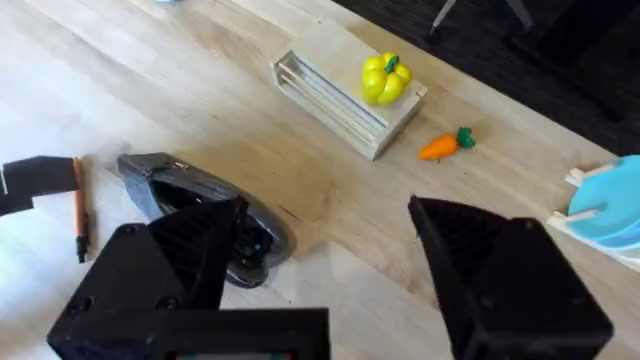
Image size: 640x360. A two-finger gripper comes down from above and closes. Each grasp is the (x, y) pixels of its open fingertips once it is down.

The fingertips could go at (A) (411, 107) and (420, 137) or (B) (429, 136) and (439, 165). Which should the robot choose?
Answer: B

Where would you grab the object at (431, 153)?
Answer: [[429, 134], [439, 166]]

